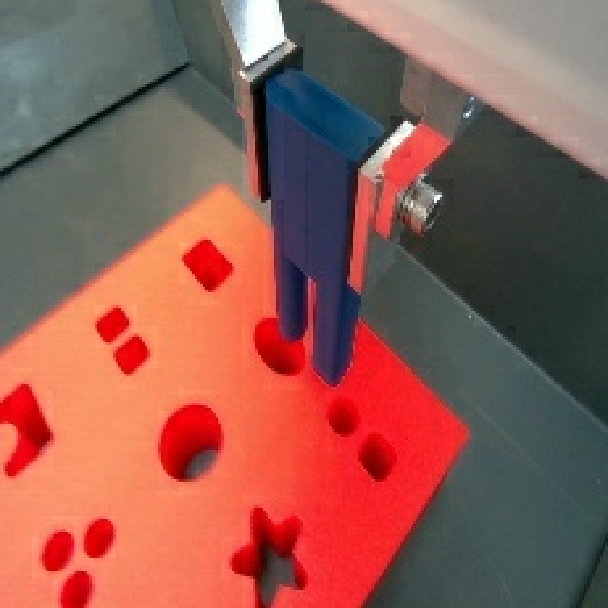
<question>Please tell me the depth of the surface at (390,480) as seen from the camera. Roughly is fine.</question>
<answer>Approximately 22 cm</answer>
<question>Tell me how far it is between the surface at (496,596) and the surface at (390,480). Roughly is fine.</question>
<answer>Approximately 9 cm</answer>
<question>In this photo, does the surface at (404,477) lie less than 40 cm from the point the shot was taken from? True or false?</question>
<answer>True</answer>
